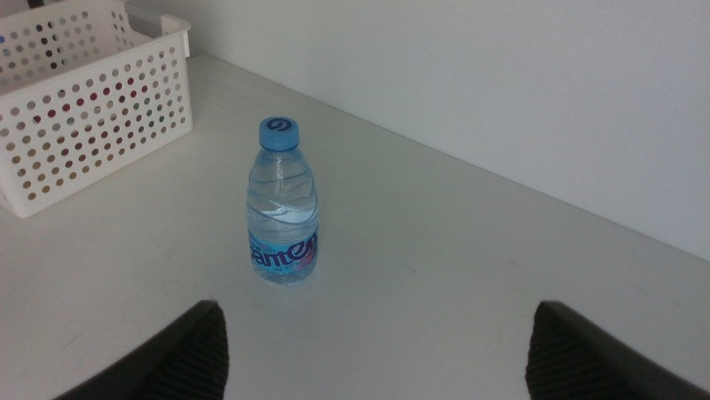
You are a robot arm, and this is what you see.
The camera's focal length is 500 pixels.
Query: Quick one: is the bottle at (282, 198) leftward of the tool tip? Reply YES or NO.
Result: YES
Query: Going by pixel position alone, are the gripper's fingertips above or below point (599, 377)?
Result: above
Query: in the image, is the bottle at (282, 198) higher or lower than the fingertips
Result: higher
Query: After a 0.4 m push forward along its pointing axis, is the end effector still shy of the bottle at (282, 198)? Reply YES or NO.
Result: NO
